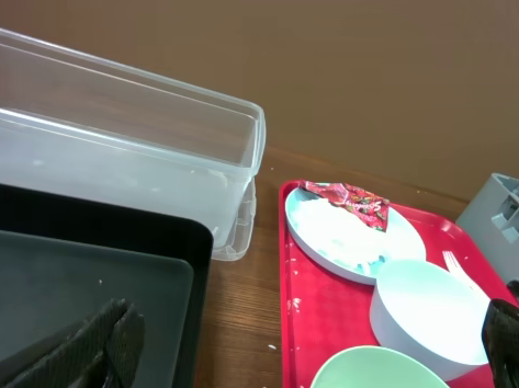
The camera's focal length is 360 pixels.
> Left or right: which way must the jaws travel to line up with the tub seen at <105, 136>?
Left
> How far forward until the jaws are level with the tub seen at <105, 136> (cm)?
Approx. 19.0 cm
